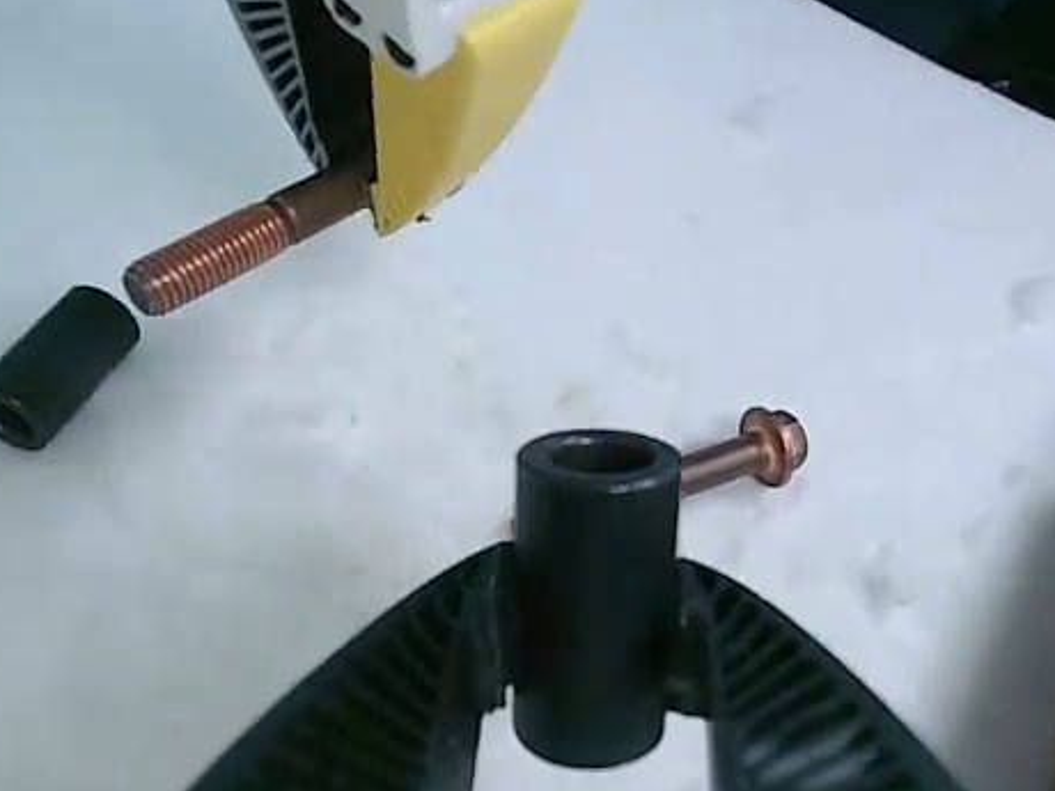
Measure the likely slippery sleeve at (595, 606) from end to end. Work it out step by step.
True span ≈ 4.4 cm
Opposite edges: (593, 769), (598, 432)
Span in pixels = √((598 - 593)² + (769 - 432)²) = 337 px
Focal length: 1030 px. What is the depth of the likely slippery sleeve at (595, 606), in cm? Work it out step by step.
Distance from the camera = focal length × true span / span in pixels = 1030 × 4.4 / 337 = 13.4 cm
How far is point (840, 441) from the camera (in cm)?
27.2
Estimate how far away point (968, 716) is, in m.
0.228
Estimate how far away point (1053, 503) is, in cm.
27.5
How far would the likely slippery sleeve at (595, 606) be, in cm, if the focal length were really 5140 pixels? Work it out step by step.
Distance from the camera = focal length × true span / span in pixels = 5140 × 4.4 / 337 = 67.1 cm
